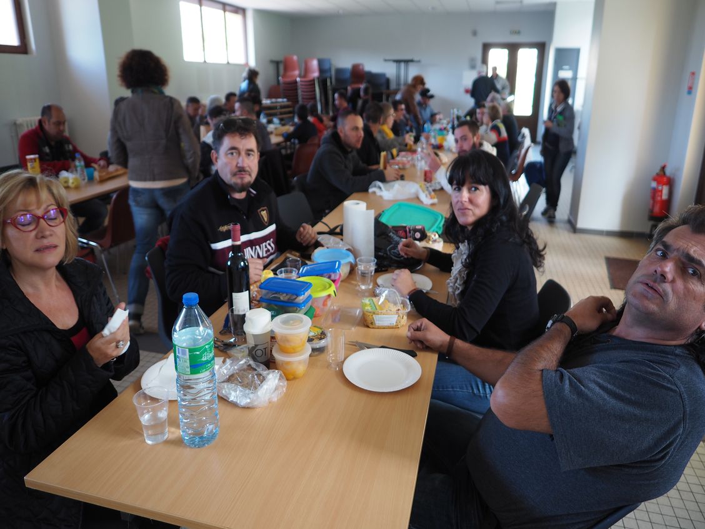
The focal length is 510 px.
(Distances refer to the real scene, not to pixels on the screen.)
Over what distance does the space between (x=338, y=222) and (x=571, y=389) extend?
2.09 metres

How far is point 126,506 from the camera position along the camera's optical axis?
3.29 ft

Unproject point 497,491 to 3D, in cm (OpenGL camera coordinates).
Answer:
(35, -55, -124)

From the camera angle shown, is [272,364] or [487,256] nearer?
[272,364]

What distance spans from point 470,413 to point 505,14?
13.1 m

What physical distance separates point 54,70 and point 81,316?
6.80m

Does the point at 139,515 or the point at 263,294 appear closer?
the point at 139,515

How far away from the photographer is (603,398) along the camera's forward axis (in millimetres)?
1020

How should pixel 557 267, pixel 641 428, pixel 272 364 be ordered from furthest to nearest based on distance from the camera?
pixel 557 267 > pixel 272 364 > pixel 641 428

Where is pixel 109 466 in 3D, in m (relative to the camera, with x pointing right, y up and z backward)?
(-0.52, -0.43, -1.10)

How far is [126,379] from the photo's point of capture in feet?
9.13

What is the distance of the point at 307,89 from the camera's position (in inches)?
476

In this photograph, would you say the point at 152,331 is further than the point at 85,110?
No

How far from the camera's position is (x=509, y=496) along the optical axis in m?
1.21

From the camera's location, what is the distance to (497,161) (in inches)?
77.2

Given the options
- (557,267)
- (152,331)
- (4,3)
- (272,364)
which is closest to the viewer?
(272,364)

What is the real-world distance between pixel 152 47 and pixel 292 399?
8609mm

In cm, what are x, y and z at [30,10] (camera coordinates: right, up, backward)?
(-393, 310, -625)

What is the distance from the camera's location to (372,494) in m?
1.03

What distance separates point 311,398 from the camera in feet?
4.39

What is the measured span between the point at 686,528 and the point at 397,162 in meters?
3.82

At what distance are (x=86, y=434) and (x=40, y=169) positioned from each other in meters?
3.40

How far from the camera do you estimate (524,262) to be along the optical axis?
1829mm
